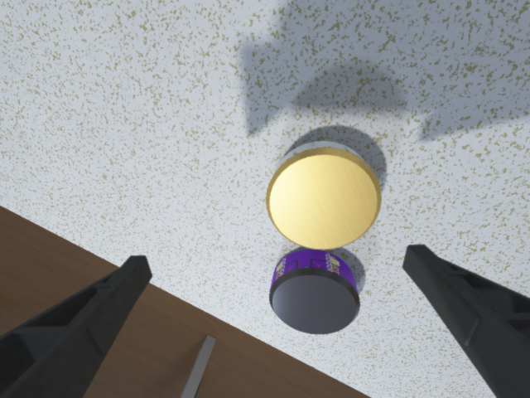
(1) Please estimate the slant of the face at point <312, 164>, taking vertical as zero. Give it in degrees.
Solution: ~90°
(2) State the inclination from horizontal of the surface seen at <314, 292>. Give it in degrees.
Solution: ~0°
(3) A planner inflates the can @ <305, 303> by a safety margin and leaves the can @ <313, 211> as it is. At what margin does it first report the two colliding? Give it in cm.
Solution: ~2.0 centimeters
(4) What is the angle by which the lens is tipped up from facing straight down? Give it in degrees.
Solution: ~26°
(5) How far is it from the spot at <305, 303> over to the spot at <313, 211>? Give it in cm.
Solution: ~9.7 centimeters
